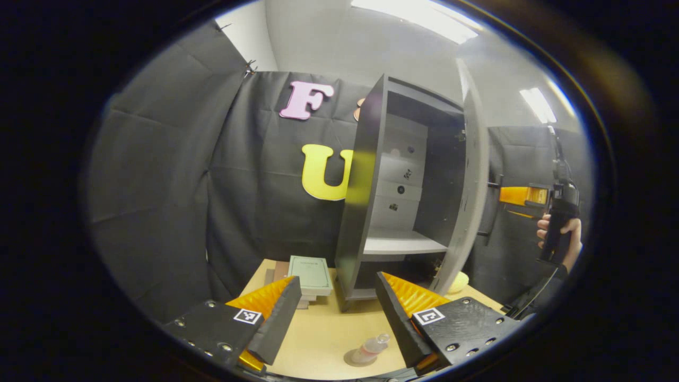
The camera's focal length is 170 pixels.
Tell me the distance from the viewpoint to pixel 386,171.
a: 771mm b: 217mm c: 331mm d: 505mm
a: 771mm
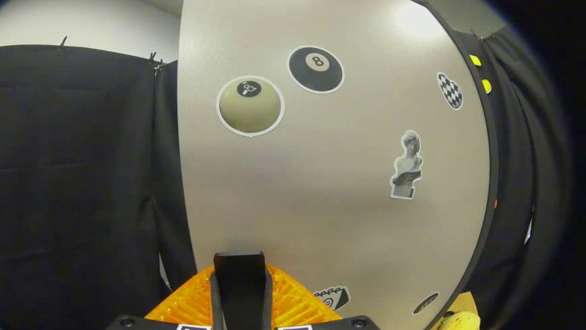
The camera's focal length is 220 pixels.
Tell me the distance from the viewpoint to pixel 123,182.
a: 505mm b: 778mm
b: 778mm
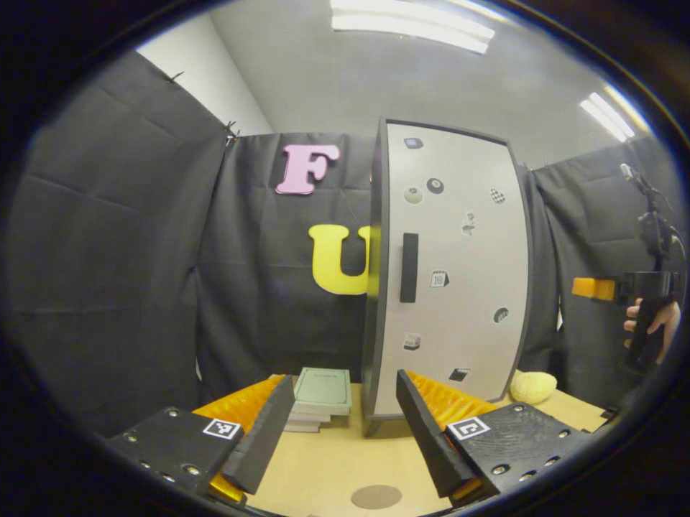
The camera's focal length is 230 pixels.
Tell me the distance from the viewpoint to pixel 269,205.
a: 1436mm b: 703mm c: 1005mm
c: 1005mm
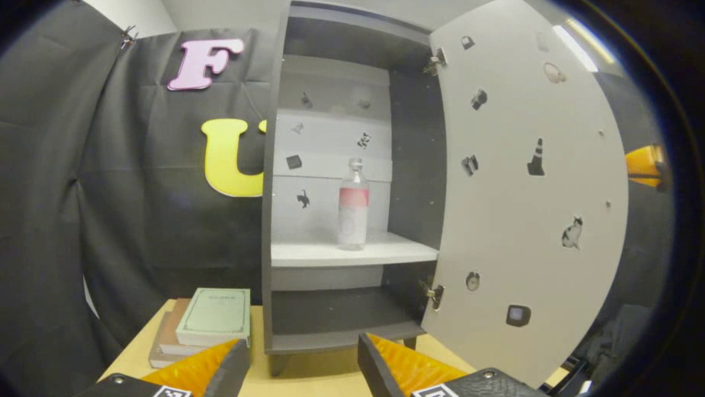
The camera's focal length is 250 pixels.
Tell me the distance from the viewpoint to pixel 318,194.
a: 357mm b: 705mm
b: 705mm
